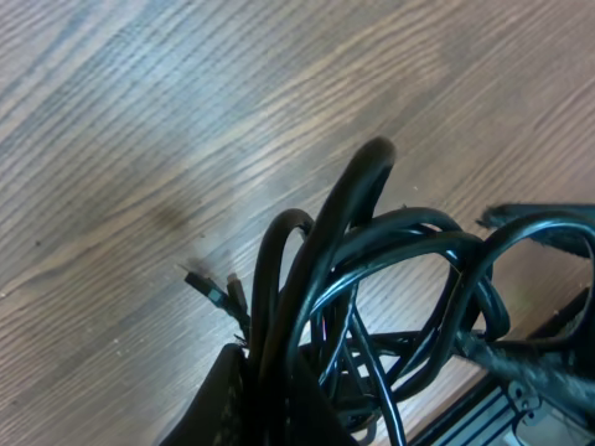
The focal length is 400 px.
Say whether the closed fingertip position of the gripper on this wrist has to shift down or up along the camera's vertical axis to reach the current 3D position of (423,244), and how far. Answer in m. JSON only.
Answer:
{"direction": "up", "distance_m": 0.028}

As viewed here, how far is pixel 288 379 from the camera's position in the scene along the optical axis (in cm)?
7.7

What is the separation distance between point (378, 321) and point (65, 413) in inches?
11.05

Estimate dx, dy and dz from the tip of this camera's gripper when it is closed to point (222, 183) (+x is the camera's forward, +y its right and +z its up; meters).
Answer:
(0.220, -0.052, 0.065)

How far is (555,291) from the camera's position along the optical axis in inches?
17.85

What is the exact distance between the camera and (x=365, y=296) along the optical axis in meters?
0.378

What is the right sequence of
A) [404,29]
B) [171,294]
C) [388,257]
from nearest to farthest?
1. [388,257]
2. [171,294]
3. [404,29]

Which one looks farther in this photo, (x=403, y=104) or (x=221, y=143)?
(x=403, y=104)

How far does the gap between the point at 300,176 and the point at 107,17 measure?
18.2 cm

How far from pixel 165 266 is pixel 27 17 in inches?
7.70

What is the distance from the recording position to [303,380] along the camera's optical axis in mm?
74

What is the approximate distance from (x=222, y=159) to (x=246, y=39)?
0.301ft

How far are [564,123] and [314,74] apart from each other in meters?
0.267

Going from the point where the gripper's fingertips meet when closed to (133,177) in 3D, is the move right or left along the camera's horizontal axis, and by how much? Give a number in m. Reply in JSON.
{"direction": "left", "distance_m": 0.115}

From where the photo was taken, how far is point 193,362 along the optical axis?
33.5 cm

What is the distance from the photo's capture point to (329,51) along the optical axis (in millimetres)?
324

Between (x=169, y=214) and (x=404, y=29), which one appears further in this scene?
(x=404, y=29)

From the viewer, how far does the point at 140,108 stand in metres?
0.286

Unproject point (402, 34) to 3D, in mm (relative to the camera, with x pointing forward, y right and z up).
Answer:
(341, 87, 158)

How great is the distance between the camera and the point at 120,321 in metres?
0.309

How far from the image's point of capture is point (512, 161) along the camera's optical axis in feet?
1.322

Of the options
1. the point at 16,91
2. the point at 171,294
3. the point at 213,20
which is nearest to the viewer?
the point at 16,91

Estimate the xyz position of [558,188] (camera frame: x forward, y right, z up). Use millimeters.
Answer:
(429, 266, 35)

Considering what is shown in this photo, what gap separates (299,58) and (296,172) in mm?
89

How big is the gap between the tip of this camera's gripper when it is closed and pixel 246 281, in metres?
0.246

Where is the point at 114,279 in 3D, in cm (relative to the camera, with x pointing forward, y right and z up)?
(30.1, -14.1, -4.4)

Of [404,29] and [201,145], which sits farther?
[404,29]
